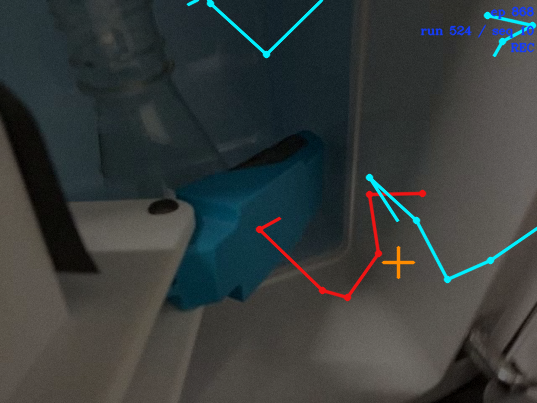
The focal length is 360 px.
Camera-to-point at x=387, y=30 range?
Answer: 10.8 cm
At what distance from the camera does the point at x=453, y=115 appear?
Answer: 9.6 cm
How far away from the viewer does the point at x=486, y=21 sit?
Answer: 8.1 cm
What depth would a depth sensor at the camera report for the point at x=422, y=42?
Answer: 9.8 cm
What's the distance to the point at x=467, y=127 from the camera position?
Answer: 9.3 cm
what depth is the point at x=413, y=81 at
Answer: 10.5 cm
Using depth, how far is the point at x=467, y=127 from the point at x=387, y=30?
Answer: 3.8 cm
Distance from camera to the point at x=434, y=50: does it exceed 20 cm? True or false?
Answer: false
